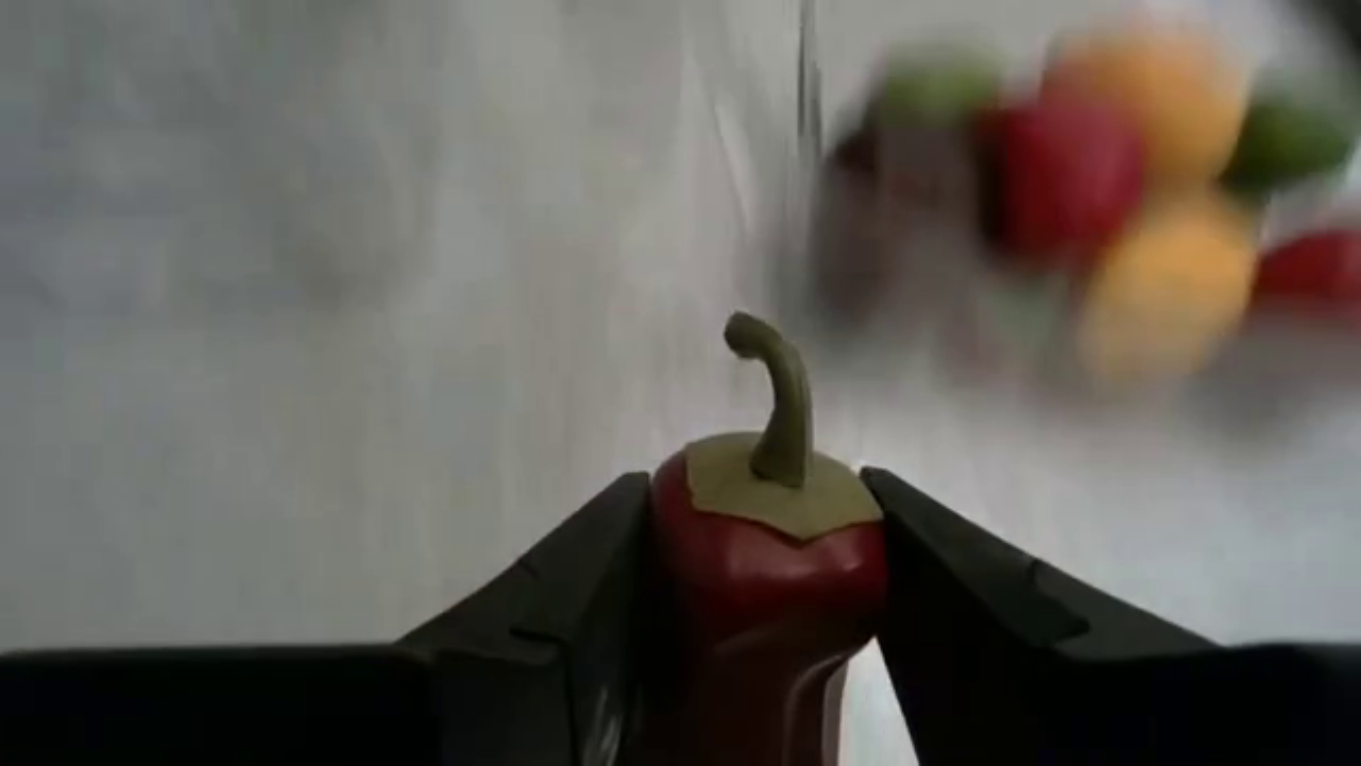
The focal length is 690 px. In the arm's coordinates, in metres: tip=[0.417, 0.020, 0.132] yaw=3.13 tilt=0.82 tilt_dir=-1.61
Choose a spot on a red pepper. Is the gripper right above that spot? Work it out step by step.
Red pepper: pixel (768, 528)
Where the gripper would land: (758, 507)
Error right in the image: about -0.002 m
Error up in the image: about -0.009 m
Image right, in the arm's axes = (cos(yaw), sin(yaw)) = (cos(3.13), sin(3.13)) = (-1.000, 0.012)
Image up, in the arm's axes = (-sin(yaw), cos(yaw)) = (-0.012, -1.000)
Move = error right * image right + error up * image up = -0.002 * (-1.000, 0.012) + (-0.009) * (-0.012, -1.000) = (0.002, 0.009) m
New position = tip + move = (0.417, 0.020) + (0.002, 0.009) = (0.419, 0.029) m
Distance to move = sqrt(0.002^2 + 0.009^2) = 0.009 m
Lined up (within 0.02 m)? 0.009 < 0.02, so yes
